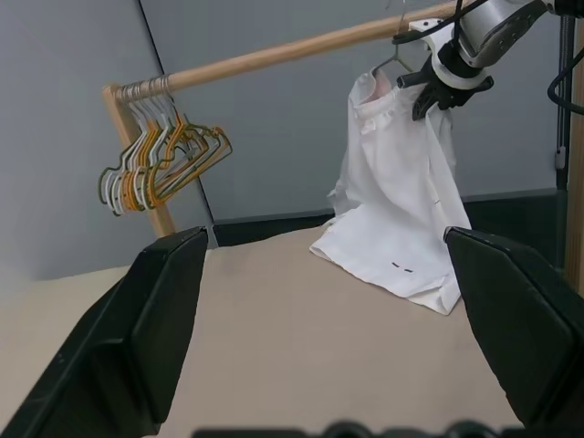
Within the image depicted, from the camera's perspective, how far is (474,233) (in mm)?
93

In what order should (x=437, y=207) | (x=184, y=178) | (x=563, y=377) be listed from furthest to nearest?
(x=184, y=178), (x=437, y=207), (x=563, y=377)

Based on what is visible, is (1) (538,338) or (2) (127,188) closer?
(1) (538,338)

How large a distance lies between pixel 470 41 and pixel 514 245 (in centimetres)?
39.9

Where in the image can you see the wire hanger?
[395, 55]

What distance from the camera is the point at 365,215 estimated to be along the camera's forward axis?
61.3 centimetres

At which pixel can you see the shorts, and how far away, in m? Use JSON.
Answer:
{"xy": [391, 210], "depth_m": 0.569}

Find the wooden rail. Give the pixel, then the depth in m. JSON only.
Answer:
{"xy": [274, 57], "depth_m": 0.588}

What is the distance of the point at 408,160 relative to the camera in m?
0.53

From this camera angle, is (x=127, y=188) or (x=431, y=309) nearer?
(x=431, y=309)

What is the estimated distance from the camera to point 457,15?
0.38 meters

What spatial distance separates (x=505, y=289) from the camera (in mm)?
75

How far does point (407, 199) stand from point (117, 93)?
20.16 inches

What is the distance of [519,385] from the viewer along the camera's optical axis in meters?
0.07

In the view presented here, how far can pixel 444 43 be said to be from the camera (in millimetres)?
427

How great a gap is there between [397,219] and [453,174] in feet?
0.35

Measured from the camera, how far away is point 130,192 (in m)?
0.54

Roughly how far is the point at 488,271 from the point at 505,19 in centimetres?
37.9

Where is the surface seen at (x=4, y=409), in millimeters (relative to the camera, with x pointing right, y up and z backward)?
(-317, -211, -389)

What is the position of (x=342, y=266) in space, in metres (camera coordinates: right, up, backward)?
(0.069, -0.069, -0.506)
